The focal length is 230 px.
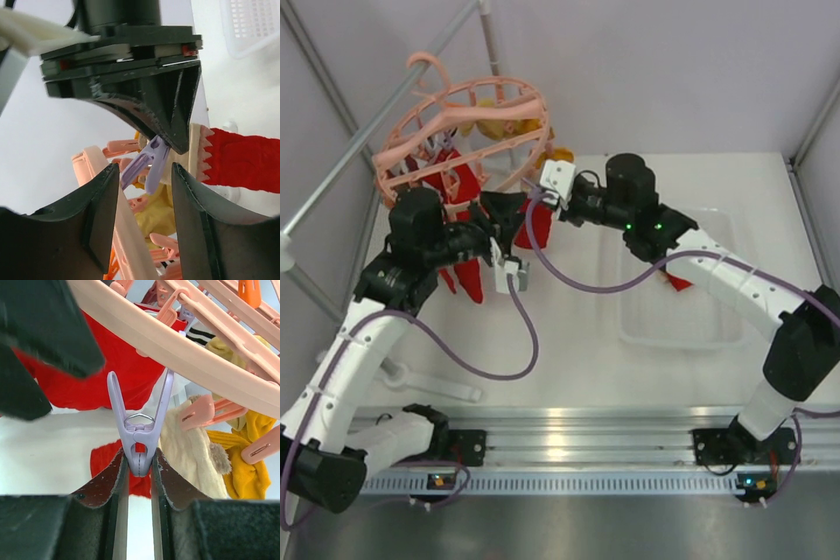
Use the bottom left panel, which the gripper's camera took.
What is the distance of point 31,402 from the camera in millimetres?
97

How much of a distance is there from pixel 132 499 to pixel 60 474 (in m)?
0.149

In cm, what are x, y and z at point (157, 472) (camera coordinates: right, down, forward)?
(0.8, 2.3, 9.9)

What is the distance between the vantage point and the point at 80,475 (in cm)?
43.0

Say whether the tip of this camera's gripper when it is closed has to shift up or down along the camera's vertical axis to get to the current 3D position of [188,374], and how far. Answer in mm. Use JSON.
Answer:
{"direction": "up", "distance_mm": 43}

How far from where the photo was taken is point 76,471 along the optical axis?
43.0cm

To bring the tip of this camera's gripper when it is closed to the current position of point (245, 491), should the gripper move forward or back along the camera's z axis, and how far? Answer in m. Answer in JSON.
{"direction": "forward", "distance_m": 0.047}

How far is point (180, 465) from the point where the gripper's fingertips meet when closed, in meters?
0.059

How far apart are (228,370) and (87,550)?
3.60 inches

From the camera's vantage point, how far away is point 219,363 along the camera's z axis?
0.338 ft

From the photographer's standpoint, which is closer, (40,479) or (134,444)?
(134,444)

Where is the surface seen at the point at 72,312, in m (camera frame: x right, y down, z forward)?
(-0.021, -0.033, 0.071)

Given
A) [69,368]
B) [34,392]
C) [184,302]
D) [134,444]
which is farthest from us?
[184,302]

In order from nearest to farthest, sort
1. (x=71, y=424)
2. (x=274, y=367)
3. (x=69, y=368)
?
(x=69, y=368)
(x=274, y=367)
(x=71, y=424)

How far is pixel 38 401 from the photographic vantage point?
0.100m

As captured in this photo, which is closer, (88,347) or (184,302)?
(88,347)

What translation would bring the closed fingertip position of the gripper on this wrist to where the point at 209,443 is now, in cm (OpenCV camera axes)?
(5.5, -0.2, 3.3)

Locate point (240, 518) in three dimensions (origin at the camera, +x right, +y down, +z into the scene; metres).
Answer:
(0.014, 0.014, 0.031)

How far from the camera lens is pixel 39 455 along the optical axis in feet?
1.354

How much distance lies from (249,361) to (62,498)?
0.159 metres

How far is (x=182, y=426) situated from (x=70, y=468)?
0.986ft

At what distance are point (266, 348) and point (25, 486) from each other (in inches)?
15.37

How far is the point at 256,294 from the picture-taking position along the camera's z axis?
0.804 feet

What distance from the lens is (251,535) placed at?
0.030 m

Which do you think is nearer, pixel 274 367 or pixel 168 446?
pixel 274 367

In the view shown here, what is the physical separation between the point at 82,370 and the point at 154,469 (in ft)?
0.192

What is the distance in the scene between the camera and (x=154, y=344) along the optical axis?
0.347 feet
